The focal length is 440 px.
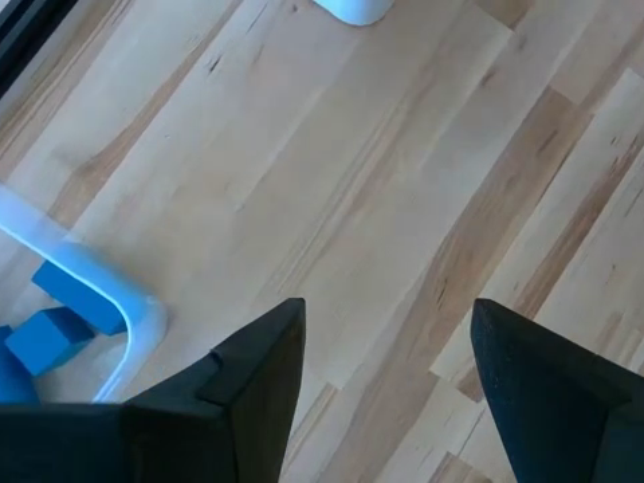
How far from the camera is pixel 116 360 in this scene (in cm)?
31.3

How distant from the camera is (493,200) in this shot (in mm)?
315

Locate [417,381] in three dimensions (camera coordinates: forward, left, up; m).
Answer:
(0.308, -0.070, -0.101)

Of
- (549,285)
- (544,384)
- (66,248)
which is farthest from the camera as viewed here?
(549,285)

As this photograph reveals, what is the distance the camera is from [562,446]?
0.07 m

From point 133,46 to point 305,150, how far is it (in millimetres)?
147

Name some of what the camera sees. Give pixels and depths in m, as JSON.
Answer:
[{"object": "blue-block bin", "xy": [51, 248], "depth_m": 0.267}]

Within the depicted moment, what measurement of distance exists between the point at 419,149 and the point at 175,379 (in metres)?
0.28

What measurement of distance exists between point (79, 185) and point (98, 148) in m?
0.03

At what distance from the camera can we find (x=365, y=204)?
317 millimetres

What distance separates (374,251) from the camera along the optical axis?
315 millimetres

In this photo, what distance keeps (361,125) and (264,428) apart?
0.28 metres

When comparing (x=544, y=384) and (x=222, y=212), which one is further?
(x=222, y=212)

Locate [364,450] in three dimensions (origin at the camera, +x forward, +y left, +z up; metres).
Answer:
(0.307, -0.031, -0.149)

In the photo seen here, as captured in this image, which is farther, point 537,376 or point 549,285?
point 549,285

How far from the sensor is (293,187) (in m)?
0.32

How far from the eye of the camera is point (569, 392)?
64mm

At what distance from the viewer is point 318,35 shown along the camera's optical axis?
326 mm
